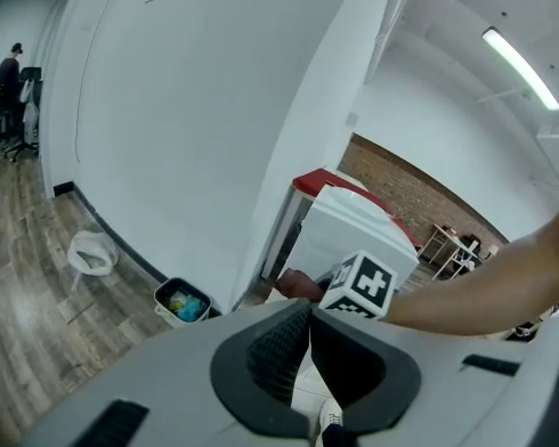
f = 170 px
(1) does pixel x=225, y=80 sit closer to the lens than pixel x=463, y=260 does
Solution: Yep
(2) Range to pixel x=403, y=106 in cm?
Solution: 188.6
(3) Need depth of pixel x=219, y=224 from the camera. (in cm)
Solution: 60.7
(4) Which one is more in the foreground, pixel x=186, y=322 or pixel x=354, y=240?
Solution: pixel x=354, y=240
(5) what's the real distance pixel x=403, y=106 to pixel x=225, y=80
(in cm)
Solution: 280.6
